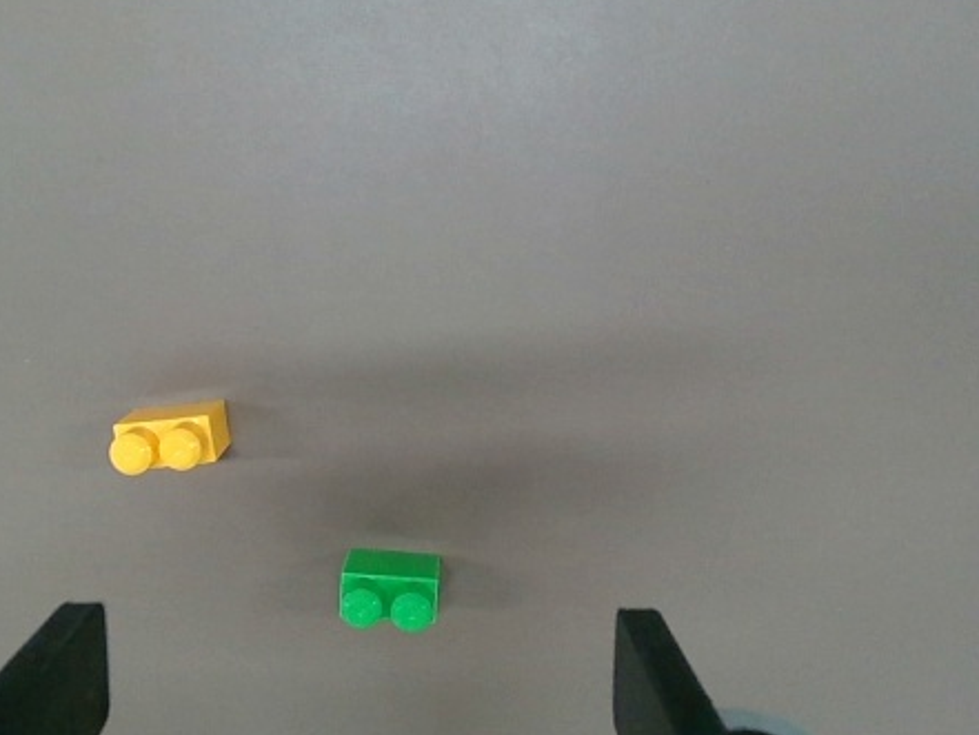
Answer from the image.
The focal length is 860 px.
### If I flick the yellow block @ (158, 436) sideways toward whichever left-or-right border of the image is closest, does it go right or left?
Left

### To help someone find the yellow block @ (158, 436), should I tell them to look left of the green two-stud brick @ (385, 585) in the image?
Yes

